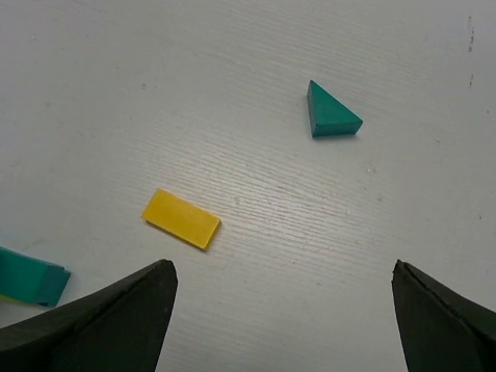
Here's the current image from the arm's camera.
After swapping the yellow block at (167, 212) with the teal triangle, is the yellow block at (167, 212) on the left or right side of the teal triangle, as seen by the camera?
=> right
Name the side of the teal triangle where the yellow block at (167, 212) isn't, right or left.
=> right
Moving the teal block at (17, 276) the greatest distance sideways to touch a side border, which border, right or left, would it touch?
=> right
